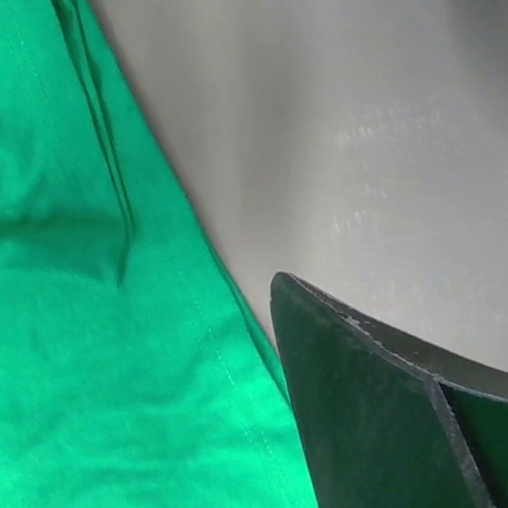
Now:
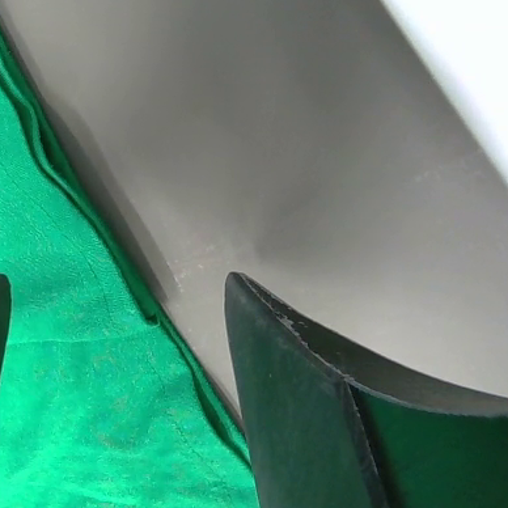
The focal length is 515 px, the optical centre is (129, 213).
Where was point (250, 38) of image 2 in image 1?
out of view
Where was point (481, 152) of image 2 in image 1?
out of view
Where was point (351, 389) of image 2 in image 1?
on the gripper
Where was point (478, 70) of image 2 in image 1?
out of view
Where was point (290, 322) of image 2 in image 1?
on the gripper
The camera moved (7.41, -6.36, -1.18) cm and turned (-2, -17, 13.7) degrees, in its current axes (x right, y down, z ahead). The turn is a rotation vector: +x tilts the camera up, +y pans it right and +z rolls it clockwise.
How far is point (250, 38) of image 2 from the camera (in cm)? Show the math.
Match in image 1: out of view, so can't triangulate
Depth ≈ 13.4 cm
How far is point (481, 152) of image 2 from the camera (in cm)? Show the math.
Match in image 1: out of view, so can't triangulate
Depth ≈ 12.2 cm
